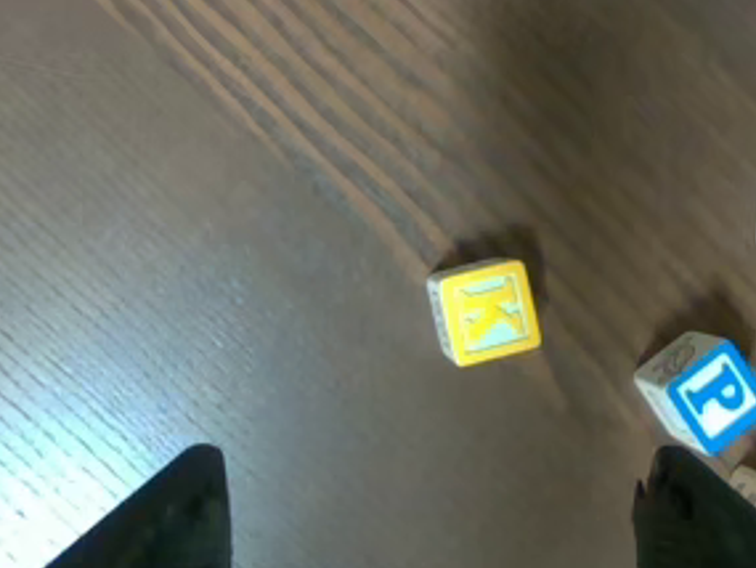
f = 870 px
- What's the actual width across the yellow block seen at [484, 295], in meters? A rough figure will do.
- I'd put it at 0.03m.
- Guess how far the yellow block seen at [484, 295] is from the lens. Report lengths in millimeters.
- I'd estimate 290mm.
